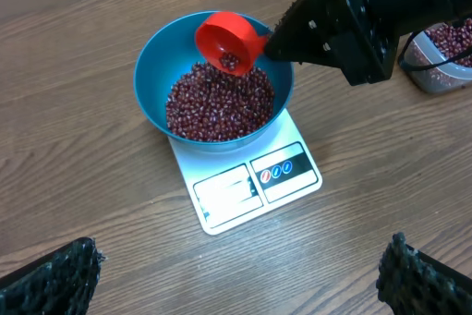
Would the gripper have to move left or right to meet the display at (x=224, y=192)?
left
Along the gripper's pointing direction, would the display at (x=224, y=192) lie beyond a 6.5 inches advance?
yes
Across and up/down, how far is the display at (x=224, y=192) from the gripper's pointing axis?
left by 0.9 inches / down by 5.0 inches
